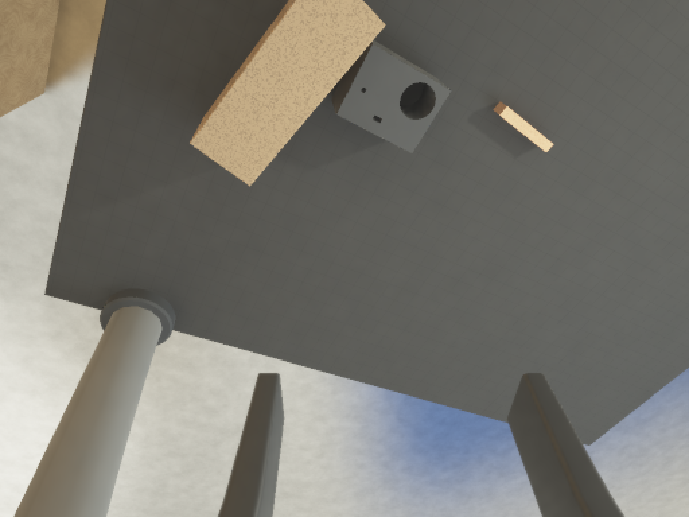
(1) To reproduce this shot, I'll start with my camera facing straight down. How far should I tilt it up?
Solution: around 35 deg
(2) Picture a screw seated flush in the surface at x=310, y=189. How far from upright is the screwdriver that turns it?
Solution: around 0 deg
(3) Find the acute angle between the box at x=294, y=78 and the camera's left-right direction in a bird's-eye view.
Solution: around 48 deg
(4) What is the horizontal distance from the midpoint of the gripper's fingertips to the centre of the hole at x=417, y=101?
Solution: around 92 millimetres
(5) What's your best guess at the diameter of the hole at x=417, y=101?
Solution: around 34 millimetres
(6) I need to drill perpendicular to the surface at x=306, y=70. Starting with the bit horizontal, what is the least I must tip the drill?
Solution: around 90 deg
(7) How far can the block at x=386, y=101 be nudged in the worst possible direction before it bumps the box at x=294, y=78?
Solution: around 7 millimetres
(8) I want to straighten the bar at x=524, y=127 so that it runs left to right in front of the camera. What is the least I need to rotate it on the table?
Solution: around 35 deg
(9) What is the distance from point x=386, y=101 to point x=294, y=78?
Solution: around 93 millimetres
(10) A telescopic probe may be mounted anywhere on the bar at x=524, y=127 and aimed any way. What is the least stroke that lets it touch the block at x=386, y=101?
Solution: around 77 millimetres
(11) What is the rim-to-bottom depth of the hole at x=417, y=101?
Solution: around 49 millimetres
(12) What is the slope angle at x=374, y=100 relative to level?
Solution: around 0 deg
